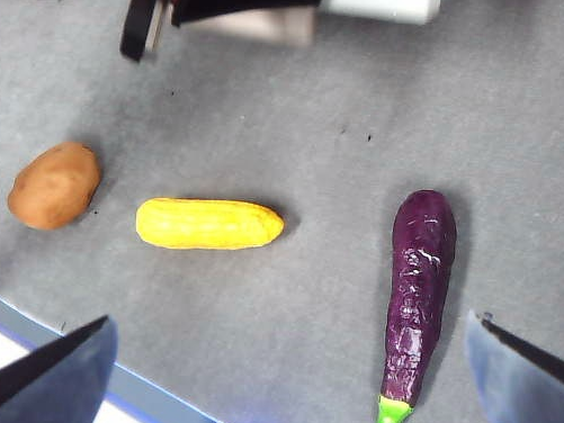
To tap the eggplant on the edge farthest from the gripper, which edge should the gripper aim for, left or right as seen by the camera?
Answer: right
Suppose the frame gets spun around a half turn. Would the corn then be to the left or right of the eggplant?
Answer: right
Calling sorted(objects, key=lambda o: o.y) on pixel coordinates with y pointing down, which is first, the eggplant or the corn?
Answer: the corn
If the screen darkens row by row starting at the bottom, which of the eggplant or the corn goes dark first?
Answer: the eggplant
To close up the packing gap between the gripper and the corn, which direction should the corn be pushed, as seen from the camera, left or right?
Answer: right
